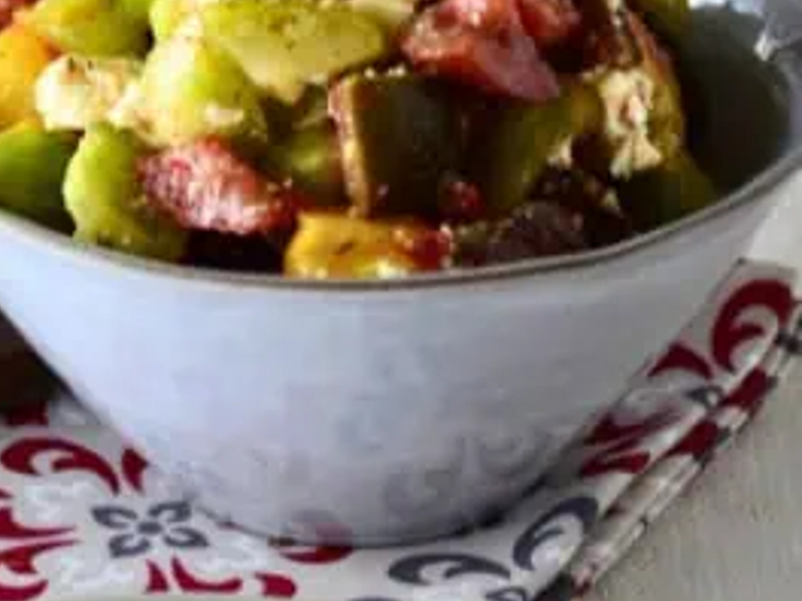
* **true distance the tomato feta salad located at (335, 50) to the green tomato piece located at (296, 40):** 0.7 centimeters
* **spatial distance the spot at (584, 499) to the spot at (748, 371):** 6.4 centimeters
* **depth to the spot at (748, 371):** 92.1 centimeters
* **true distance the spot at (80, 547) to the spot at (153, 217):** 7.4 centimeters
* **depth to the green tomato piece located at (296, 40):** 83.7 centimeters
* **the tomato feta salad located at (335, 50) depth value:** 83.6 centimeters
